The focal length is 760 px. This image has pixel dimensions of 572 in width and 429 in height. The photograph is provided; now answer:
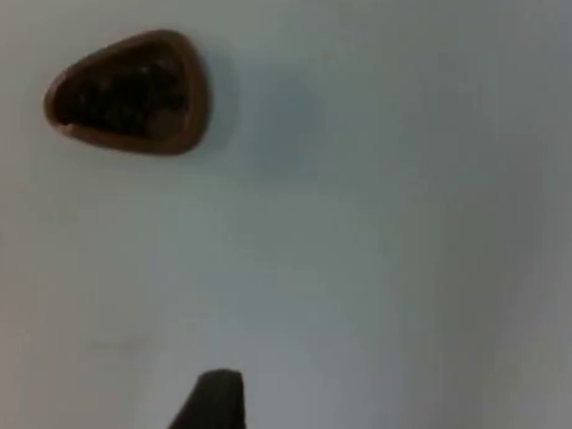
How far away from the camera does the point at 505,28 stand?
0.455 metres

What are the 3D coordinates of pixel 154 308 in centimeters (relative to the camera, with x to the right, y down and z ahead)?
(-7.5, 5.3, 43.3)

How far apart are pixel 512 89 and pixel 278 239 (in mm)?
162

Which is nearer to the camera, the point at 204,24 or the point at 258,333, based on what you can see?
the point at 258,333

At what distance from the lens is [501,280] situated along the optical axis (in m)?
0.426

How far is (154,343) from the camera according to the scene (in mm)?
429

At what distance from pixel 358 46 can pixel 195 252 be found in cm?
15.6

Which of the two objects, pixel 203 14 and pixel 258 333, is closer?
pixel 258 333

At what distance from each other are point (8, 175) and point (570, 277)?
327 millimetres

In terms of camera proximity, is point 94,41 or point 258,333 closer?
point 258,333

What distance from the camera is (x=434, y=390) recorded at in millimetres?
417

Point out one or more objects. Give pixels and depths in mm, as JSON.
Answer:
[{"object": "cup", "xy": [129, 94], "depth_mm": 438}]

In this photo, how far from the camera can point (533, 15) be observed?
1.496 feet

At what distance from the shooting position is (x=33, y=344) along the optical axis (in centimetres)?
43.2

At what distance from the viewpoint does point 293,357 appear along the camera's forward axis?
424mm

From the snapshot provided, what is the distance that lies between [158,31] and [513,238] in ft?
0.765

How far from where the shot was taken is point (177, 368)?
1.397 ft

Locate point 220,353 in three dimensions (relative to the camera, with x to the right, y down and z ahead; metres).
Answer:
(-0.036, 0.078, 0.426)
